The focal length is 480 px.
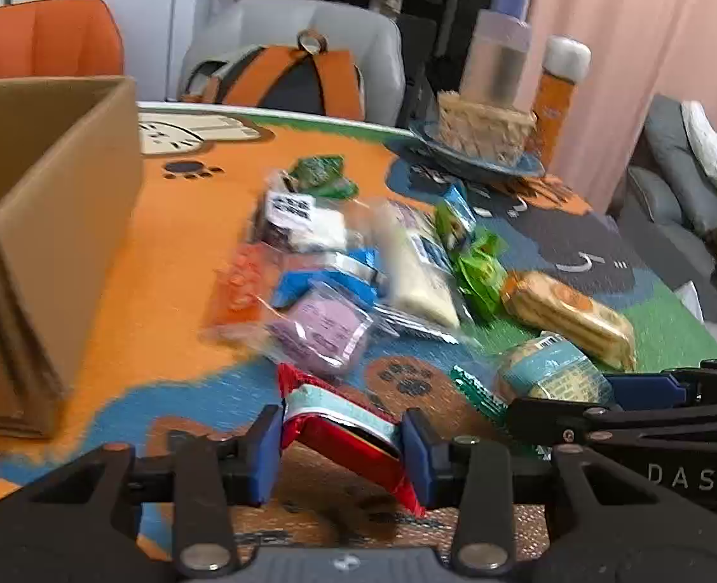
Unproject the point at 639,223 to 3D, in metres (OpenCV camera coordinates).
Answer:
(1.222, -0.303, 1.790)

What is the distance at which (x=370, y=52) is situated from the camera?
2.855 ft

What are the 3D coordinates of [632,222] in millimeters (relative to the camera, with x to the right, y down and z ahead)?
(1211, -313, 1832)

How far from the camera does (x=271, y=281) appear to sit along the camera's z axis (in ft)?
0.81

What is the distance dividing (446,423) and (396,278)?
0.280 feet

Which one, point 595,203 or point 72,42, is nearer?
point 72,42

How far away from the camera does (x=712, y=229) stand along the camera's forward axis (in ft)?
5.11

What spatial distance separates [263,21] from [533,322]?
0.91 metres

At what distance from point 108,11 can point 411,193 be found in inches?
38.51

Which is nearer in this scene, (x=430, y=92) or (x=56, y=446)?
(x=56, y=446)

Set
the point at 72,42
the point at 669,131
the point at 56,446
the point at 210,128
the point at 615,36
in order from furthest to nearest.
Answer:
1. the point at 669,131
2. the point at 615,36
3. the point at 72,42
4. the point at 210,128
5. the point at 56,446

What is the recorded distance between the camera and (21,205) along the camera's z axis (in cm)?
11.9

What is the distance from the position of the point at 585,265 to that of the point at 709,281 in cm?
149.2

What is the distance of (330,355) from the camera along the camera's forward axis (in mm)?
208

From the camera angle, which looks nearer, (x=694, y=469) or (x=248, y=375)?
(x=694, y=469)

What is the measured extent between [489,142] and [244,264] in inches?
13.39

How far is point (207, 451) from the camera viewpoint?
0.09 meters

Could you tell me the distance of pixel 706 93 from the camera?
170.4 centimetres

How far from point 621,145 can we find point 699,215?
463 mm

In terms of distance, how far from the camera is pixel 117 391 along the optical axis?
0.19 metres

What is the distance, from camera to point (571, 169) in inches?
71.84

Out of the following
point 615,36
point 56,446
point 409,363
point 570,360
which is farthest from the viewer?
point 615,36

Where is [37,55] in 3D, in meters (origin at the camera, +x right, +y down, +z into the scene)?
(-0.757, -0.571, 0.831)
